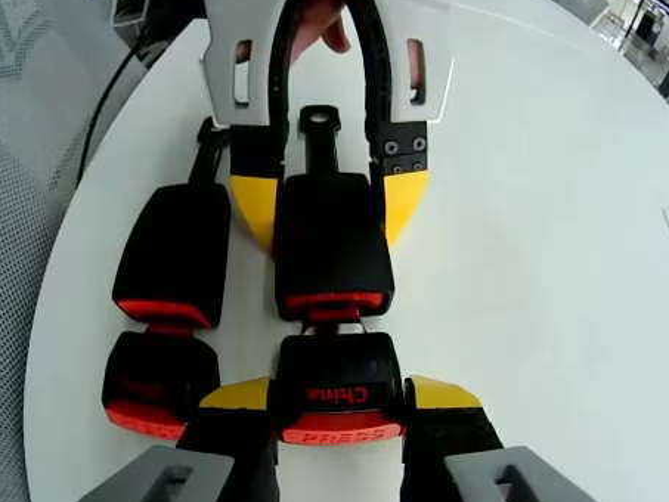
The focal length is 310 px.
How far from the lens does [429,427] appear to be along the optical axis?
0.073 metres

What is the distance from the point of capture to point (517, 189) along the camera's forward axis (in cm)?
19.5

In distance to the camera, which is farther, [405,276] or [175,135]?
[175,135]

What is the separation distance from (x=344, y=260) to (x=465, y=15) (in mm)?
457

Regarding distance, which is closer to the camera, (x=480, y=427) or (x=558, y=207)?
(x=480, y=427)

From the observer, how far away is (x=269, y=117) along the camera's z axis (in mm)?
110

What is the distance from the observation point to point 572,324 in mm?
149

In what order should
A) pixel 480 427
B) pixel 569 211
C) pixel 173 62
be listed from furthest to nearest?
pixel 173 62 → pixel 569 211 → pixel 480 427

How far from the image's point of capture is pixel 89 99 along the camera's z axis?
0.191m

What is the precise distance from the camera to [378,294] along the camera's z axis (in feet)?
0.403

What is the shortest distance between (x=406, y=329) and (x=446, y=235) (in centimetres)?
6.2

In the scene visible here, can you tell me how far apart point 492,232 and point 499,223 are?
0.035ft

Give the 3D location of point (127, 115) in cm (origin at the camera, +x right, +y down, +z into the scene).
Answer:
(-18.3, -12.0, 21.4)

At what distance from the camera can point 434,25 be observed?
0.089m

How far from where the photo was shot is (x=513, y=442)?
0.116 meters

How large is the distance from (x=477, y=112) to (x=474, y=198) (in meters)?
0.102

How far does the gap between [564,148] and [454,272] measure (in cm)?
20.1

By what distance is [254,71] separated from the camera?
0.099 m

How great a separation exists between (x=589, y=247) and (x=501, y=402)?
14.4cm

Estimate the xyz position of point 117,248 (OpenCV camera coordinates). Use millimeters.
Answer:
(-129, -1, 154)

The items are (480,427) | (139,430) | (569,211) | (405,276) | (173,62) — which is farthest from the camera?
(173,62)

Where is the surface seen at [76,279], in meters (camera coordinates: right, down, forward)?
(-0.156, 0.018, 0.141)

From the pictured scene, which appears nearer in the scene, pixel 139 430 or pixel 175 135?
pixel 139 430
